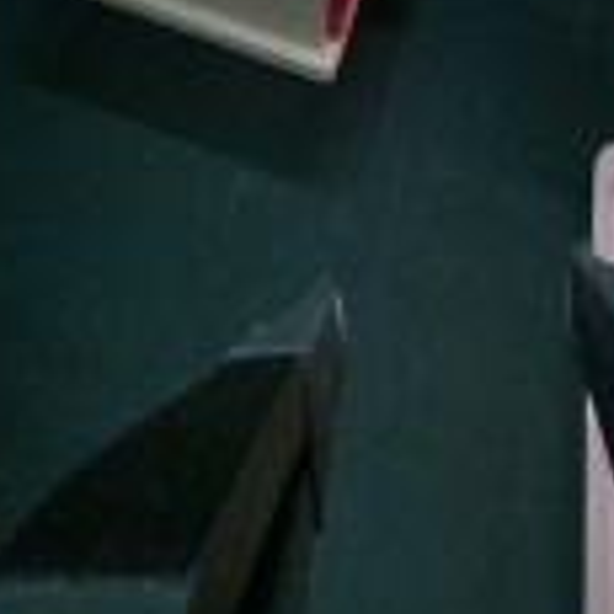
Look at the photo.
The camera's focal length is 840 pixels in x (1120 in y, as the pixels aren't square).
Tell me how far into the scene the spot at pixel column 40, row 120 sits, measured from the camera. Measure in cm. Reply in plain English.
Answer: I'd say 41.8 centimetres.
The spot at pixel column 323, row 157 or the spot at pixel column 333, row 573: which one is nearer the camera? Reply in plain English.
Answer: The closer one is the spot at pixel column 333, row 573.
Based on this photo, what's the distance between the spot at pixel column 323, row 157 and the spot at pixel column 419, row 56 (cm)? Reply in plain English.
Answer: Close to 7.3 centimetres.
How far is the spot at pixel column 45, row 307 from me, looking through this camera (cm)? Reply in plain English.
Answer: It's about 38.2 centimetres away.
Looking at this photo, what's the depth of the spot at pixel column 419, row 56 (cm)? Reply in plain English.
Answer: 44.0 centimetres, roughly.
